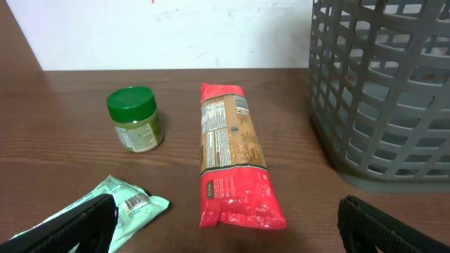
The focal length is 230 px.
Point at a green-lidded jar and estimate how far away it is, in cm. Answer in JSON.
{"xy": [130, 102], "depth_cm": 31.6}
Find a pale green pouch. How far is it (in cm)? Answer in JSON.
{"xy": [139, 206], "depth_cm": 24.0}
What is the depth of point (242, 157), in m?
0.296
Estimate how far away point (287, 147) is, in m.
0.356
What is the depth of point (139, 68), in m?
0.625
